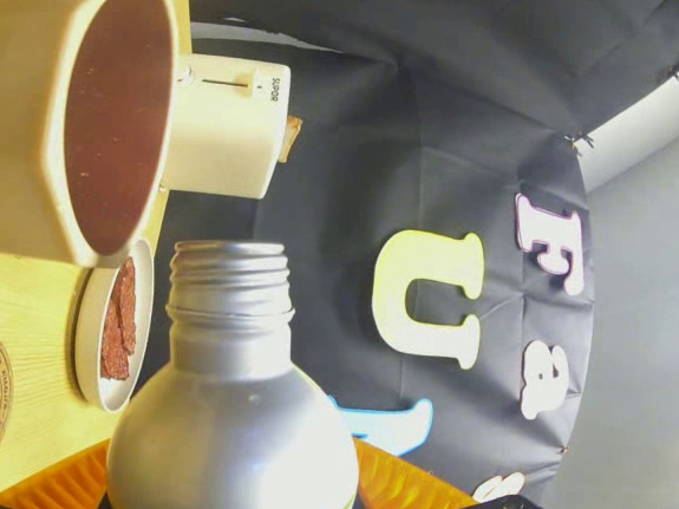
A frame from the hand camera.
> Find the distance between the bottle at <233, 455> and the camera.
The camera sees the bottle at <233, 455> at a depth of 68 mm.
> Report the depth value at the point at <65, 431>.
The distance between the camera and the point at <65, 431> comes out to 230 mm.
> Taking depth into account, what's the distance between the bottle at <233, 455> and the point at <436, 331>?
Going straight from the bottle at <233, 455> to the point at <436, 331> covers 782 mm.
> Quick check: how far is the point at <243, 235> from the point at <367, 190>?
The estimated distance from the point at <367, 190> to the point at <243, 235> is 286 mm.
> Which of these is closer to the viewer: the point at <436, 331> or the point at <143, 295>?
In the depth comparison of the point at <436, 331> and the point at <143, 295>, the closer one is the point at <143, 295>.
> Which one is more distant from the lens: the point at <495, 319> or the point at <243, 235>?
Of the point at <495, 319> and the point at <243, 235>, the one with the larger depth is the point at <495, 319>.
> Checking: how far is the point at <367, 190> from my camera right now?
The depth at the point at <367, 190> is 807 mm.
